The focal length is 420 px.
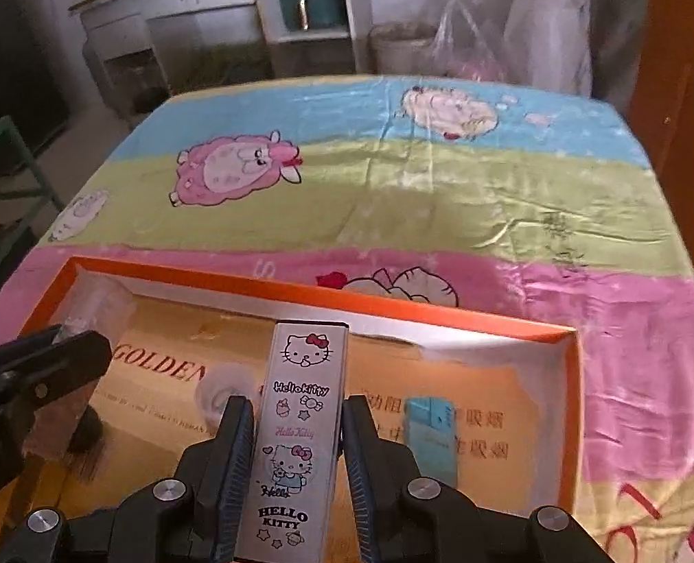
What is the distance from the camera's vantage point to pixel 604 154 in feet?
1.018

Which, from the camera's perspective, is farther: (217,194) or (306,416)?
(217,194)

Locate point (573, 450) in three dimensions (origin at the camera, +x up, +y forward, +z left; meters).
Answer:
(-0.064, 0.140, -0.090)

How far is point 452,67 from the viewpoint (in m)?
0.988

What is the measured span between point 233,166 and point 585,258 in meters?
0.277

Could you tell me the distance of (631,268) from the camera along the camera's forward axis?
9.08 inches

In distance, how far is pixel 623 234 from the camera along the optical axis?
0.250 m

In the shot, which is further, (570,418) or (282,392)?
(570,418)

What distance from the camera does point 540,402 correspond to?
0.175m

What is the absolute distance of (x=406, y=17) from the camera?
157.6 cm

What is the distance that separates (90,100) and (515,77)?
2441mm

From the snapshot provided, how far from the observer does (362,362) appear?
205mm

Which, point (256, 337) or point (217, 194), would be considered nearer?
point (256, 337)

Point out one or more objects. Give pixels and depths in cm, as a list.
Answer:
- Hello Kitty case [298,446]: 11.1 cm

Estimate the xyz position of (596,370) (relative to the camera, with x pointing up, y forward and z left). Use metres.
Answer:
(-0.044, 0.190, -0.132)

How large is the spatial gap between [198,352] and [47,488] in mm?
115

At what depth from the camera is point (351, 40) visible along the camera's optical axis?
4.545 feet

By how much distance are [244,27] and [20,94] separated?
1.502 metres
